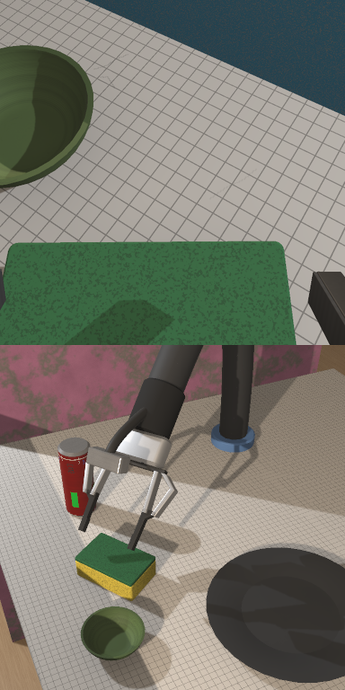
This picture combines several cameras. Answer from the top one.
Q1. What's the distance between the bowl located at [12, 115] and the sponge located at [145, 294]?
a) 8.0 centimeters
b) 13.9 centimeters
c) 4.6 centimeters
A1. b)

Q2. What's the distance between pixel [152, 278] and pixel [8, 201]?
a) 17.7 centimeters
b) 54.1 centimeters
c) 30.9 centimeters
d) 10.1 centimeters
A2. d)

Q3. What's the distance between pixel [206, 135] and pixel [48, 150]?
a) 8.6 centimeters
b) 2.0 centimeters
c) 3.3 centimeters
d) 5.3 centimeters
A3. a)

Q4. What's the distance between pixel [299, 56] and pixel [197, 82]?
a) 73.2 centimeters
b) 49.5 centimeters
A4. b)

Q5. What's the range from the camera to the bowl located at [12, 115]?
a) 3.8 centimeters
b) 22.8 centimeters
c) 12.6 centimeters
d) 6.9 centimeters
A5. b)

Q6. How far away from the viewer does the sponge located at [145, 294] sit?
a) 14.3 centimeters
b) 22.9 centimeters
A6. a)

